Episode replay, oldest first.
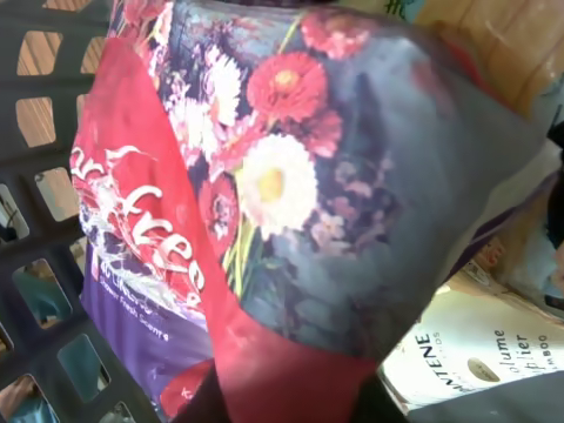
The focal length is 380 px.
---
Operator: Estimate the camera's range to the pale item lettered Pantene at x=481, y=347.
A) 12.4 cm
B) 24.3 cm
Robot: A
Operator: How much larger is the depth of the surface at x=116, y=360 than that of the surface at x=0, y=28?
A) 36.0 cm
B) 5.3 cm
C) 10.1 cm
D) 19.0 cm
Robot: B
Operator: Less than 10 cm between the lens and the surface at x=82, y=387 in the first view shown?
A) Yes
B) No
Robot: B
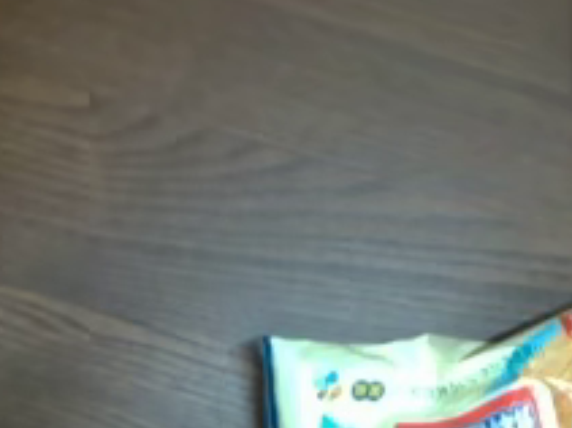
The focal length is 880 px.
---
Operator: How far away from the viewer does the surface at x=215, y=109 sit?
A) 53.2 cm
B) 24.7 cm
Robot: A
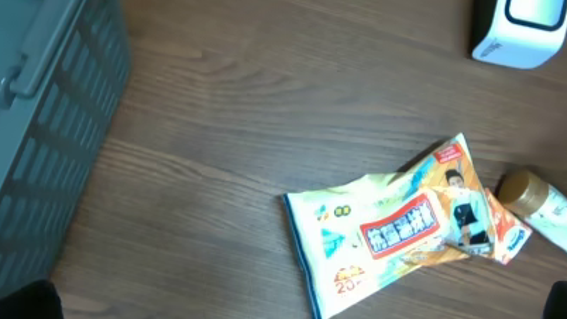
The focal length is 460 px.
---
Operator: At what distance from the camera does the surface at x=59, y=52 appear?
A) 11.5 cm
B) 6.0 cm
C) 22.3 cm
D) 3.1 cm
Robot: C
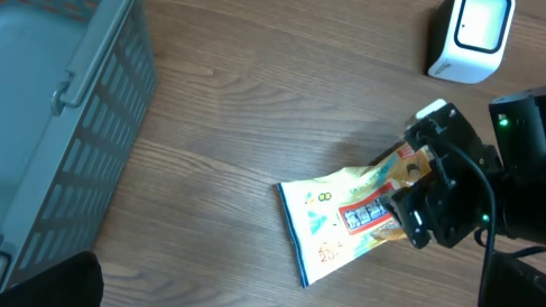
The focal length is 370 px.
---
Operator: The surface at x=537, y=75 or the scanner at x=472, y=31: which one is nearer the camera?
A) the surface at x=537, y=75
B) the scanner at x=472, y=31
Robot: B
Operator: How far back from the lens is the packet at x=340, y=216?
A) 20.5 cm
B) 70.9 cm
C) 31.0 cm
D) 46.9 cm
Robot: D
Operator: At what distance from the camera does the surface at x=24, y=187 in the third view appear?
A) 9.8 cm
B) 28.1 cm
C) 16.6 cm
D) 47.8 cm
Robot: B
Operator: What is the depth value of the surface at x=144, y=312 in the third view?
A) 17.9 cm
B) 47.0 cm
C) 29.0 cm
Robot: B
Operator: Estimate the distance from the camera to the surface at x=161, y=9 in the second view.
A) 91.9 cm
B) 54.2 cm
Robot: B
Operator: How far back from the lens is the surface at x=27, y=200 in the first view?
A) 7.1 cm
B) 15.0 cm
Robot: B
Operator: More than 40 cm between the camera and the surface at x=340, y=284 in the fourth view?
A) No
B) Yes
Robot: B
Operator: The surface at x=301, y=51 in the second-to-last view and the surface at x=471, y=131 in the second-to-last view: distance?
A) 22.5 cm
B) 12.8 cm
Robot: A
